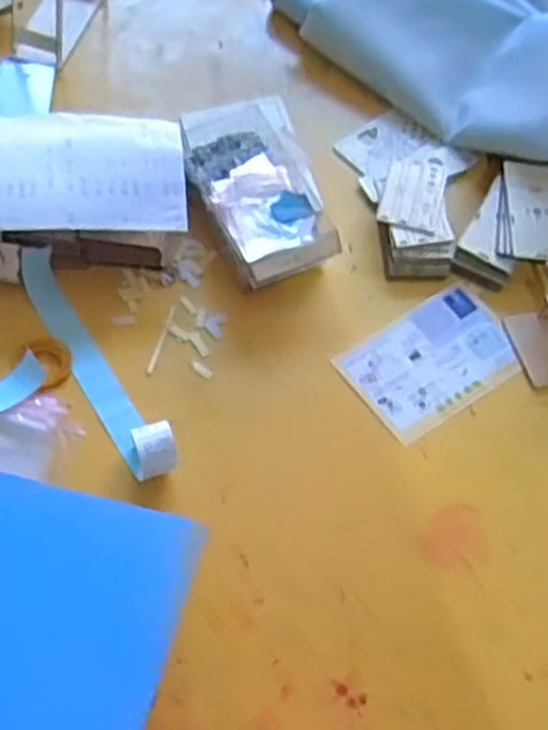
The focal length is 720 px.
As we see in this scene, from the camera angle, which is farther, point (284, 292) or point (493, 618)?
point (284, 292)

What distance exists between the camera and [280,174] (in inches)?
38.35

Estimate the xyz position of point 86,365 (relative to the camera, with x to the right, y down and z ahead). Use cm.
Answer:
(-22.7, 0.2, 84.9)

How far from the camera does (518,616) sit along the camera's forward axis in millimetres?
756

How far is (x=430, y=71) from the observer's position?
118.2 cm

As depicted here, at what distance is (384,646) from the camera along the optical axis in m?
0.722

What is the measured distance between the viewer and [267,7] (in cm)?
121.7

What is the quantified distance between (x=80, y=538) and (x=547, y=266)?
682mm

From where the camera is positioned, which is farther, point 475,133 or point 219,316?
point 475,133

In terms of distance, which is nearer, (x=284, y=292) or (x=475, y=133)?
(x=284, y=292)

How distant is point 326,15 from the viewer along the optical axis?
1.158 metres

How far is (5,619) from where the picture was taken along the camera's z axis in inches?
21.58

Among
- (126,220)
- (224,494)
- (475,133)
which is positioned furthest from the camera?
(475,133)

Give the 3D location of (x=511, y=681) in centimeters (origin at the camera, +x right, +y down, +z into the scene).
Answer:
(23.4, 31.8, 72.2)

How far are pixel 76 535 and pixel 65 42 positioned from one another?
0.833 meters

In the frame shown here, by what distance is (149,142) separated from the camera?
93.8 centimetres

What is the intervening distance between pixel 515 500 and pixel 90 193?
60.1cm

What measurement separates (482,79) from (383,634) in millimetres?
789

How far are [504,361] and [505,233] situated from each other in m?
0.176

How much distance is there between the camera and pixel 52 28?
1109 millimetres

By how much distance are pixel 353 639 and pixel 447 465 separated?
0.229m

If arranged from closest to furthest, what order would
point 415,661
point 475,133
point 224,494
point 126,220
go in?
1. point 415,661
2. point 224,494
3. point 126,220
4. point 475,133

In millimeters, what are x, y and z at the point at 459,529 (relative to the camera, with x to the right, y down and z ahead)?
(196, 181, 799)
